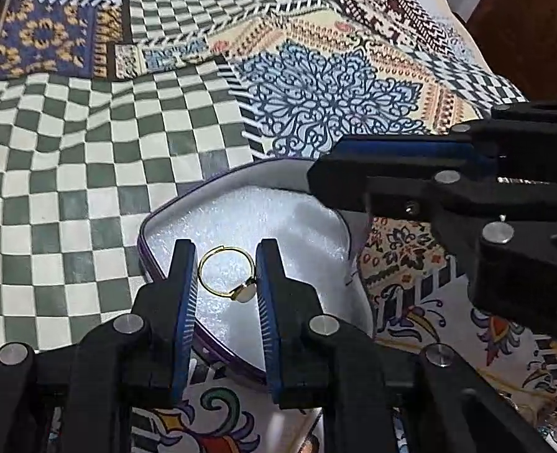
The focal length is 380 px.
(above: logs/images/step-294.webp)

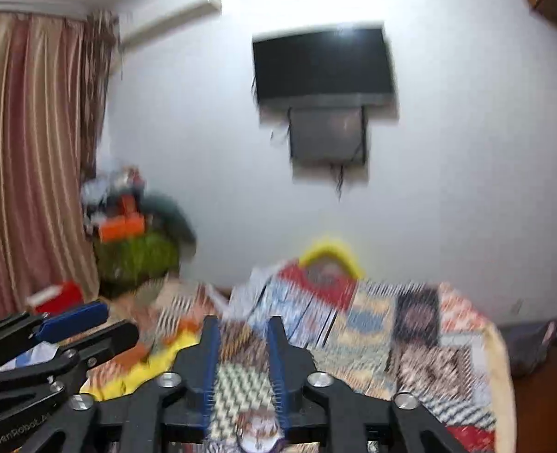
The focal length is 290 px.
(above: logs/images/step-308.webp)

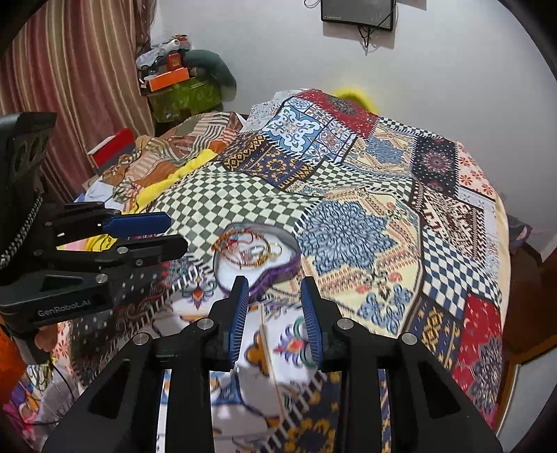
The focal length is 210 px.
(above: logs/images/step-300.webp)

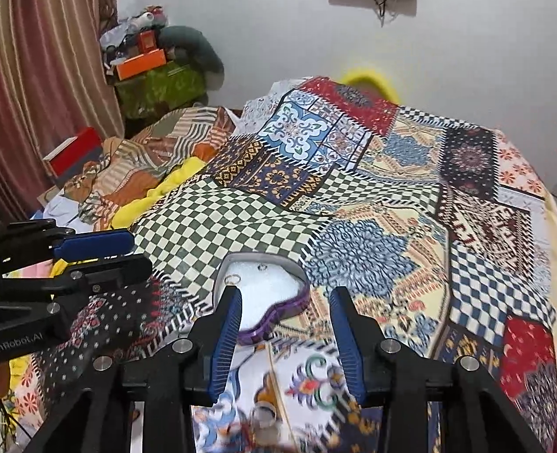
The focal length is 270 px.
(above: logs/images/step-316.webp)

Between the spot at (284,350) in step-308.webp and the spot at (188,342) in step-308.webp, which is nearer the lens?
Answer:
The spot at (284,350) in step-308.webp, I think.
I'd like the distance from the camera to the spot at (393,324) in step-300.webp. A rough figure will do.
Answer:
0.17 m, roughly.
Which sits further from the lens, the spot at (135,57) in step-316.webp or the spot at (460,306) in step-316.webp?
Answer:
Probably the spot at (135,57) in step-316.webp.
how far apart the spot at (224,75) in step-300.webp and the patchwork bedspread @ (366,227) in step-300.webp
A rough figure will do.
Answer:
Roughly 1.55 m.
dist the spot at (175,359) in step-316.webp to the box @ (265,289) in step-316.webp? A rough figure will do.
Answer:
The distance is about 0.20 m.
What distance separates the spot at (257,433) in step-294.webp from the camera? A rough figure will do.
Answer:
0.14 m, roughly.
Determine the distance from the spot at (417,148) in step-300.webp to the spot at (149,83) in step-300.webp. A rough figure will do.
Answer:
Around 1.52 m, point to point.
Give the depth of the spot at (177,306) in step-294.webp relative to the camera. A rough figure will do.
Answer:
Roughly 0.09 m.
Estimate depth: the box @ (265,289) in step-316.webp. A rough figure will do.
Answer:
I'd estimate 0.27 m.
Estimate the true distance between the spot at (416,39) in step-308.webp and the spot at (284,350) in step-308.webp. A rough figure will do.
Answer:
1.64 m or so.
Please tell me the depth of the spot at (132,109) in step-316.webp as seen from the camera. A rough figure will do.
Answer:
I'd say 1.43 m.
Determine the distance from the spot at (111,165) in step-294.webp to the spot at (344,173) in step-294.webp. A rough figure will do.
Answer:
They're about 0.12 m apart.
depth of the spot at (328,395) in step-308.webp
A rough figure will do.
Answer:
About 0.07 m from the camera.
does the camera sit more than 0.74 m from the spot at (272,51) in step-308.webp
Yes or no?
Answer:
yes
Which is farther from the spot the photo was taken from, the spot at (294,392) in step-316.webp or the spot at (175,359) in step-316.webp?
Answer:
The spot at (294,392) in step-316.webp is the farther one.
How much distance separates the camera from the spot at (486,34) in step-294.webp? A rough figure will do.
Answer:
Around 1.66 m.
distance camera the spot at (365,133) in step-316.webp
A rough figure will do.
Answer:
I'd say 0.57 m.
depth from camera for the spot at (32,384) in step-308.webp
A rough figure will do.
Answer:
It's about 0.08 m away.
